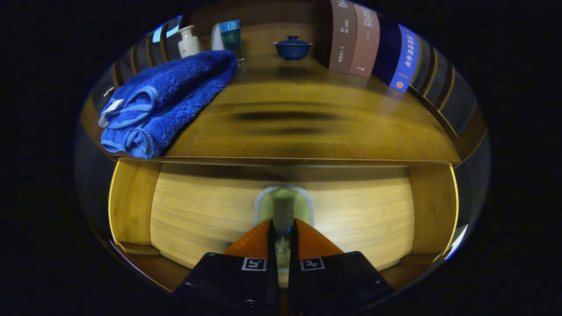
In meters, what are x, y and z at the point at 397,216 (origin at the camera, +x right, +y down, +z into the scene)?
(0.185, 0.099, 0.164)

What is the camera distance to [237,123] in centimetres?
10.7

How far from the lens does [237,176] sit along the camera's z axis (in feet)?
0.688

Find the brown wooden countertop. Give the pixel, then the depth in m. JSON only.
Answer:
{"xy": [307, 127], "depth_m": 0.102}

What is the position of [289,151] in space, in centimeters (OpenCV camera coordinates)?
(0.3, -0.9, 9.1)

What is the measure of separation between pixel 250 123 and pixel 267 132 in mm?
19

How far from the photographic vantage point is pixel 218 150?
0.305ft

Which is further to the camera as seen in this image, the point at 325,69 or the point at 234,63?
the point at 325,69

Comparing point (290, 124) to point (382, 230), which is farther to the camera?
point (382, 230)

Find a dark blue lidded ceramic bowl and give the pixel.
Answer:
(292, 47)

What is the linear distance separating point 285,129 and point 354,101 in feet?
0.296

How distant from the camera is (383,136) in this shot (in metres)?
0.098

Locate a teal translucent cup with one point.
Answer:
(230, 37)

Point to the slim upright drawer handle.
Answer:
[283,208]

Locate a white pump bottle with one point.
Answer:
(189, 41)

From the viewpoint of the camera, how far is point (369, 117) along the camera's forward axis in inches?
4.35

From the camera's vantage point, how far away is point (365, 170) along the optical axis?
21.2 centimetres

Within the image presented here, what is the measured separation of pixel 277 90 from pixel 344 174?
0.166 meters

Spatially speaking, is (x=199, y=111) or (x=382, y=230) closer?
(x=199, y=111)

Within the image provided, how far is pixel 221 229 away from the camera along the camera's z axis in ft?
0.546

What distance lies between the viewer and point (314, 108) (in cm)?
11.4
